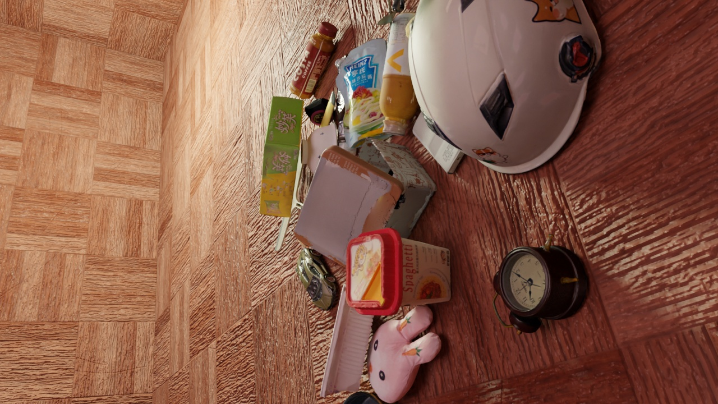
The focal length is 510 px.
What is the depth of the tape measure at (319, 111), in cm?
109.4
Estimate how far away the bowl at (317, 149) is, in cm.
103.6
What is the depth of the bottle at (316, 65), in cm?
115.6
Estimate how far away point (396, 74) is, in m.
0.79
